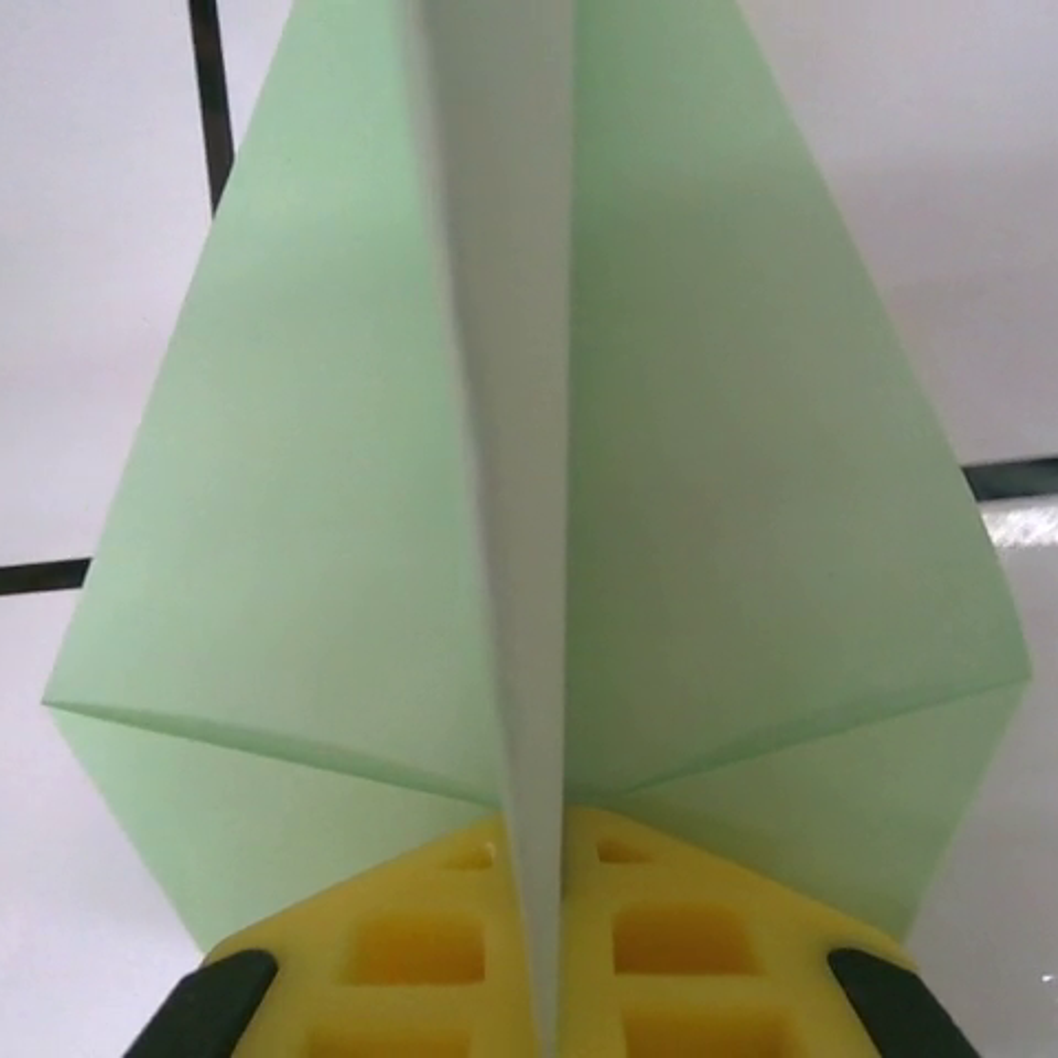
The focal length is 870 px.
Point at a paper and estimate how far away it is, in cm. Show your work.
Position in the image: (541, 490)
Edge pixels: (164, 366), (1026, 666)
Span in the image = √((1026 - 164)² + (666 - 366)²) = 913 px
Physical span ≈ 10.3 cm
Depth = focal length · physical span / span in the image = 870 · 10.3 / 913 = 9.8 cm
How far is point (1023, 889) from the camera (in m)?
0.09
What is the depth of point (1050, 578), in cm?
8.7
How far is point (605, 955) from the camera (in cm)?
6.3
